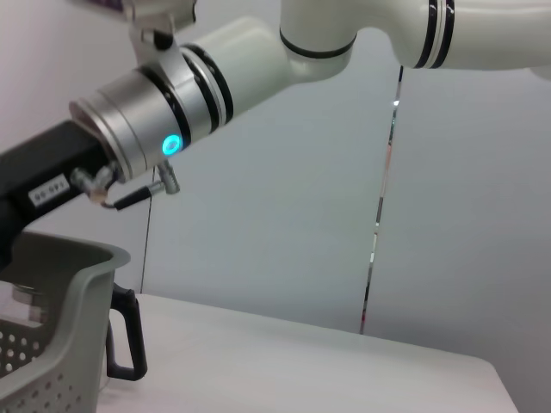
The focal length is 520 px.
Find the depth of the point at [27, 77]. roughly 30.9 inches
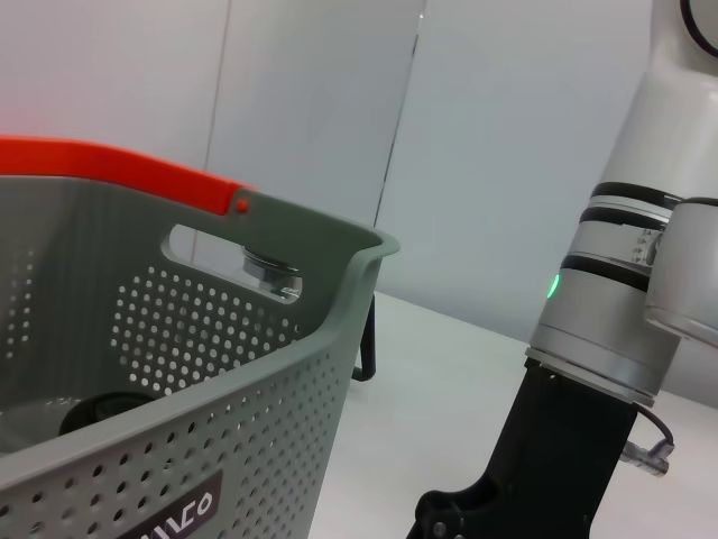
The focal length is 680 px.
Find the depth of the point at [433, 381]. roughly 27.9 inches
